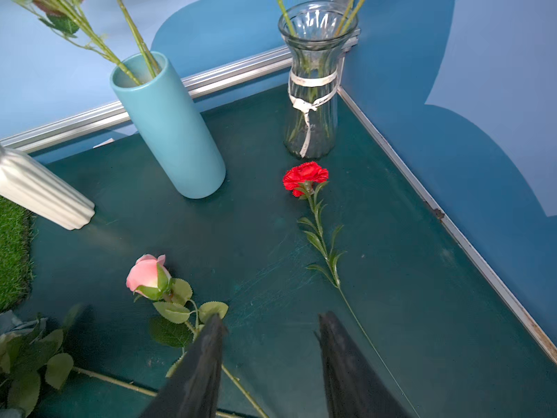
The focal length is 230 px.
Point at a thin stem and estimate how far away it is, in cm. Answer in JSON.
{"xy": [291, 28], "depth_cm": 28.6}
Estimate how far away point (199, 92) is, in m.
0.49
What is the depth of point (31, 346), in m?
0.31
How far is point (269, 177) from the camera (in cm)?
45.2
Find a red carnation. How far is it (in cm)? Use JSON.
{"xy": [310, 171], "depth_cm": 38.4}
